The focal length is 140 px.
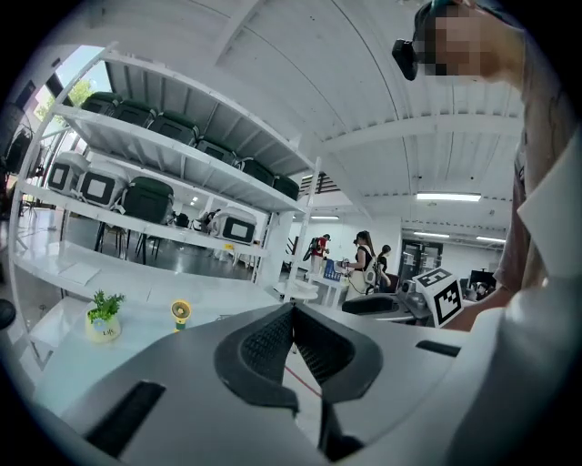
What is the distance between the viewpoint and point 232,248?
2.548 ft

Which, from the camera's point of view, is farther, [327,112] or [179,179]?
[327,112]

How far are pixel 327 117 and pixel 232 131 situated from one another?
4.732ft

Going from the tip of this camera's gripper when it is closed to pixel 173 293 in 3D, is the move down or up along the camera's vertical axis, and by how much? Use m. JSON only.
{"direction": "down", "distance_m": 0.317}

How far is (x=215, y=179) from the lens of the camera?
904mm

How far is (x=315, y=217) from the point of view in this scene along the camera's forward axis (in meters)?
5.570

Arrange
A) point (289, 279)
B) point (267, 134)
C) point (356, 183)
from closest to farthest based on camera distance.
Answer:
point (267, 134) < point (289, 279) < point (356, 183)

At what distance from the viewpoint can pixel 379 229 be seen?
13.212 ft

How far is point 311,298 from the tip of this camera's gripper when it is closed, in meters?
1.301

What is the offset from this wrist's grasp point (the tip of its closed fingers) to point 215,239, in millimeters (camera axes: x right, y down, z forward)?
(-428, -18, 597)

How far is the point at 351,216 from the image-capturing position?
4743 millimetres

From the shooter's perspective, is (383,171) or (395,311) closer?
(395,311)

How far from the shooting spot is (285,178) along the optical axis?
45.37 inches

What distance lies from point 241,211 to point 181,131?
663 mm

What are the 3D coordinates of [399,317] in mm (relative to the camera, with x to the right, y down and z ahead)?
(156, 120, 147)

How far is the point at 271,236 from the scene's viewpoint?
5.191 ft

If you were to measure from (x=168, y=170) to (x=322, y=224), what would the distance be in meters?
5.102

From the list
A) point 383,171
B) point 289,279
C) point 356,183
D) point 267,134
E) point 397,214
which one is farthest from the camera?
point 397,214

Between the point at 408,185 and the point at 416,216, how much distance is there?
1.901m

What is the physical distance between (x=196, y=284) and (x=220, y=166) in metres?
0.892

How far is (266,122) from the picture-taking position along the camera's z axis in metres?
1.619

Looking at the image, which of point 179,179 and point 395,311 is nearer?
point 395,311

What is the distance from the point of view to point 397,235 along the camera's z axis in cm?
365.6

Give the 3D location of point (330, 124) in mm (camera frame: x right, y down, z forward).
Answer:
(591, -1616, 1670)

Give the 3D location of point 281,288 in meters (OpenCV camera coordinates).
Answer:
(-0.095, 0.582, 1.373)

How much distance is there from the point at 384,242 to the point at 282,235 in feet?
12.550

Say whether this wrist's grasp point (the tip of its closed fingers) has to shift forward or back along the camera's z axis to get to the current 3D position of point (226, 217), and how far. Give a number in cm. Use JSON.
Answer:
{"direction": "forward", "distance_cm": 78.6}
